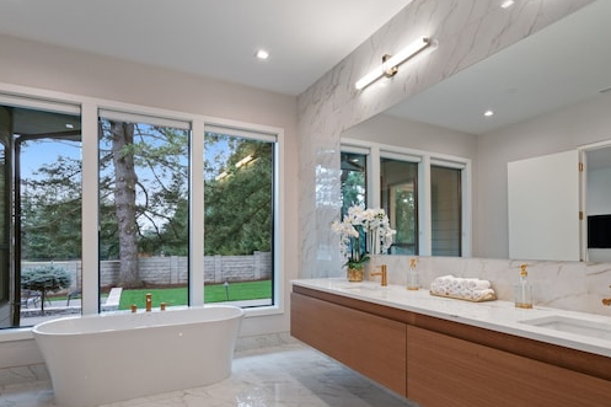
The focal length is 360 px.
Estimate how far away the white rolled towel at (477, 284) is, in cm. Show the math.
Edge pixels: (468, 284), (491, 284)
Physical size ≈ 12.5 cm
Size in pixels = 491 - 468 = 23 px
Distance = focal length · physical size / size in pixels = 360 · 12.5 / 23 = 195.7 cm
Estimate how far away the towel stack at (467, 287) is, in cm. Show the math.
Edge pixels: (430, 285), (496, 293)
Physical size ≈ 37.4 cm
Size in pixels = √((496 - 430)² + (293 - 285)²) = 66 px
Distance = focal length · physical size / size in pixels = 360 · 37.4 / 66 = 204.0 cm
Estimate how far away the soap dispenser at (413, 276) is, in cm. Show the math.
Edge pixels: (412, 257), (412, 290)
Physical size ≈ 23.1 cm
Size in pixels = 290 - 257 = 33 px
Distance = focal length · physical size / size in pixels = 360 · 23.1 / 33 = 252.0 cm
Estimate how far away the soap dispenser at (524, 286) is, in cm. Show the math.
Edge pixels: (524, 263), (523, 308)
Physical size ≈ 22.4 cm
Size in pixels = √((524 - 523)² + (308 - 263)²) = 45 px
Distance = focal length · physical size / size in pixels = 360 · 22.4 / 45 = 179.2 cm
